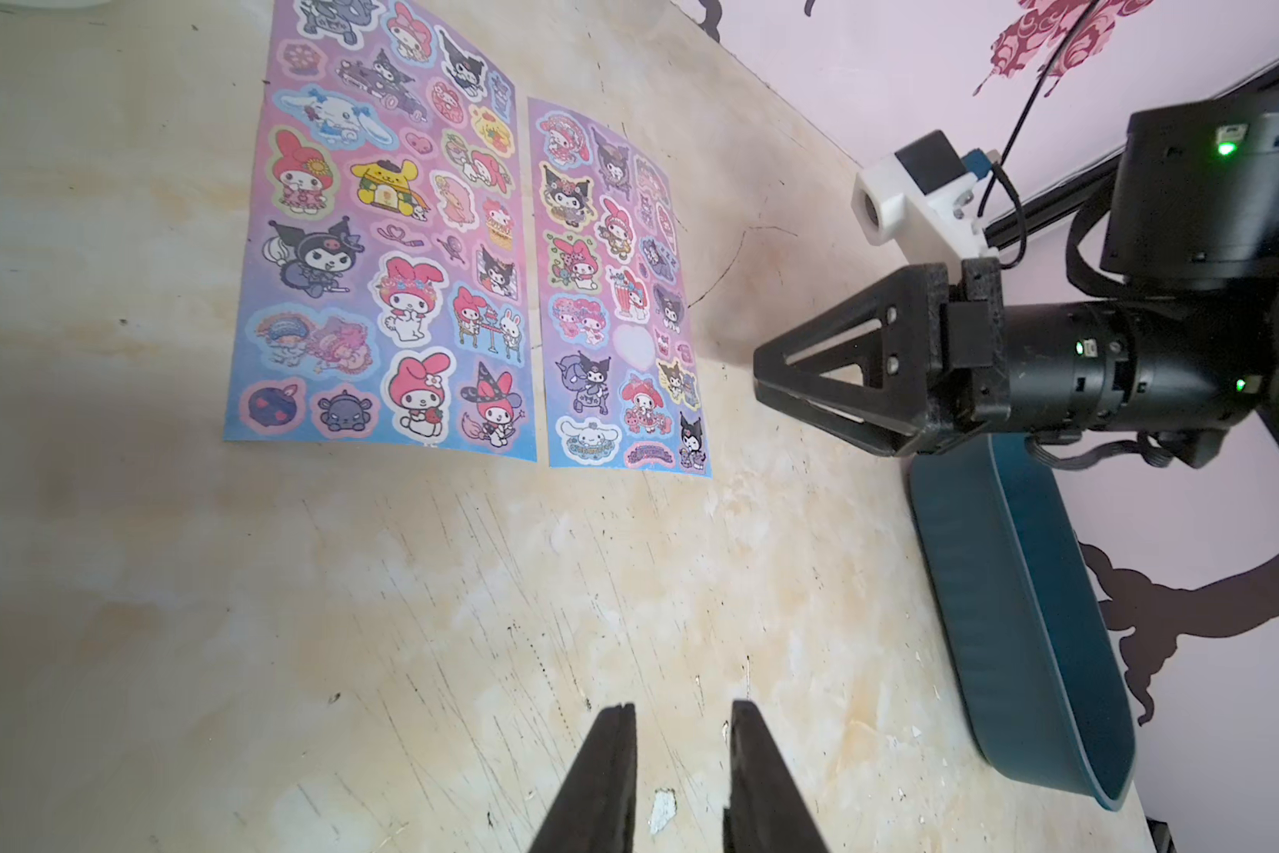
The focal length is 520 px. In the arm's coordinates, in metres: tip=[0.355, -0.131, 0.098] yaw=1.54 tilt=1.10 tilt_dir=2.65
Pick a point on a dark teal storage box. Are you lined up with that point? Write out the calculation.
Dark teal storage box: at (1017, 604)
Going straight down, the gripper lands at: (486, 726)
Offset right in the image ≈ 0.313 m
Offset up in the image ≈ 0.060 m
Image right, in the arm's axes = (cos(yaw), sin(yaw)) = (cos(1.54), sin(1.54)) = (0.031, 1.000)
Image up, in the arm's axes = (-sin(yaw), cos(yaw)) = (-1.000, 0.031)
Move = offset right × image right + offset up × image up = 0.313 × (0.031, 1.000) + 0.060 × (-1.000, 0.031) = (-0.050, 0.315) m
Goal = tip + move = (0.355, -0.131) + (-0.050, 0.315) = (0.305, 0.184) m
Length of the move = √((-0.050)² + 0.315²) = 0.319 m
Lined up (within 0.02 m)? 0.319 ≥ 0.02, so no
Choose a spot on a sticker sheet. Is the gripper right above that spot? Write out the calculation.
Sticker sheet: at (382, 324)
Going straight down, the gripper lands at: (486, 726)
Offset right in the image ≈ -0.054 m
Offset up in the image ≈ 0.105 m
Image right, in the arm's axes = (cos(yaw), sin(yaw)) = (cos(1.54), sin(1.54)) = (0.031, 1.000)
Image up, in the arm's axes = (-sin(yaw), cos(yaw)) = (-1.000, 0.031)
Move = offset right × image right + offset up × image up = -0.054 × (0.031, 1.000) + 0.105 × (-1.000, 0.031) = (-0.107, -0.051) m
Goal = tip + move = (0.355, -0.131) + (-0.107, -0.051) = (0.248, -0.182) m
Length of the move = √((-0.107)² + (-0.051)²) = 0.119 m
Lined up (within 0.02 m)? 0.119 ≥ 0.02, so no
